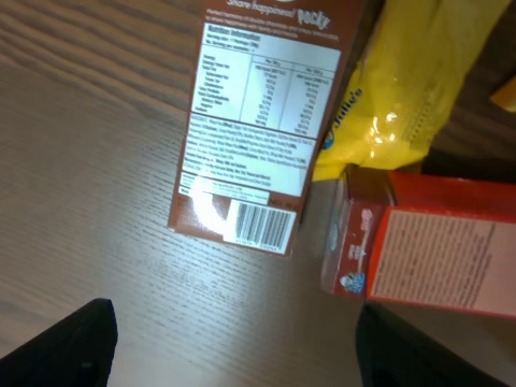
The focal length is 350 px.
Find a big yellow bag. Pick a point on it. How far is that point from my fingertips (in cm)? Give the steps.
Where the fingertips would meet: pixel (229, 317), depth ≈ 9.5 cm
Big yellow bag: pixel (429, 38), depth ≈ 15.7 cm
Ahead = object depth − fingertip depth = 15.7 − 9.5 = 6.2 cm
Right of the fingertips ≈ 9.0 cm
Down from the fingertips ≈ -10.4 cm
Distance = √(ahead² + right² + down²) = √(6.2² + 9.0² + (-10.4)²) = 15.1 cm
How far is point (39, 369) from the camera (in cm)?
6.1
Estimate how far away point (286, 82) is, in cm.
17.6
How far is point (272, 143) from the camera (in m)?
0.188
